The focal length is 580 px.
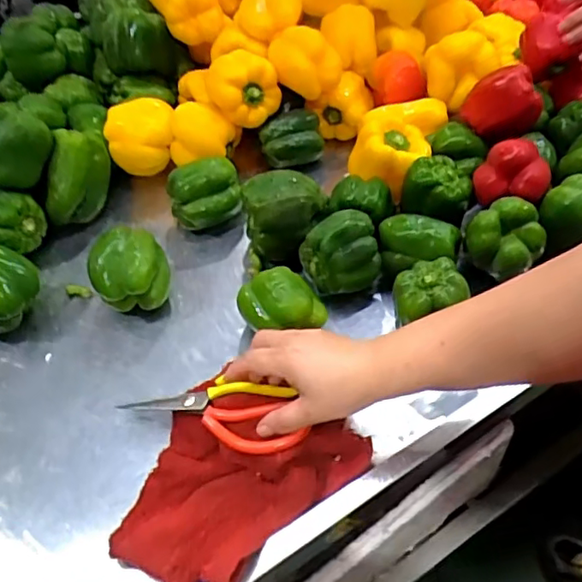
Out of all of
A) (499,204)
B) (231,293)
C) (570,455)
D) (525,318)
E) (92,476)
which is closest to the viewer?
(525,318)

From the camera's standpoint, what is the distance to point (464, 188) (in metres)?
0.656

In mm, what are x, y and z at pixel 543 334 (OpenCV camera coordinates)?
(186, 32, 429)

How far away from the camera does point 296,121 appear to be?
0.756 meters

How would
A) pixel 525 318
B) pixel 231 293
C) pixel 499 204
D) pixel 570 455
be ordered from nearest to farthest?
pixel 525 318, pixel 499 204, pixel 231 293, pixel 570 455

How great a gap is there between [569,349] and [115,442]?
1.330 ft

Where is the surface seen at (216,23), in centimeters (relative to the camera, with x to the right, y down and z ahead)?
(-9.5, -33.8, 73.4)

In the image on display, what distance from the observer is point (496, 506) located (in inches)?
41.12

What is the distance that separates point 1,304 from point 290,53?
43.8 cm

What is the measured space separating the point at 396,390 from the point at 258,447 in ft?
0.423

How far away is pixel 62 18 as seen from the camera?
866mm

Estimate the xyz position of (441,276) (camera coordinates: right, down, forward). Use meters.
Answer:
(0.143, -0.013, 0.556)

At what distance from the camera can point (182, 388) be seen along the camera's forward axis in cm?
59.3

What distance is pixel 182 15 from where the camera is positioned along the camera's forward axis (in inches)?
28.93

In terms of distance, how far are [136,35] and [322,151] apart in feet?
0.914

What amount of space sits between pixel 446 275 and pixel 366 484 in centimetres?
20.7

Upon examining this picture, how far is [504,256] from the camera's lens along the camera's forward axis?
60.1 cm

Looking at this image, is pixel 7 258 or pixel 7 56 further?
pixel 7 56

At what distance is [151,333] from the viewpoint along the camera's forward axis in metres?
0.636

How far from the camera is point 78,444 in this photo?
558 mm

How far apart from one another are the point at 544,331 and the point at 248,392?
0.861ft

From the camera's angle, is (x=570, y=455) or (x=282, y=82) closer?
(x=282, y=82)
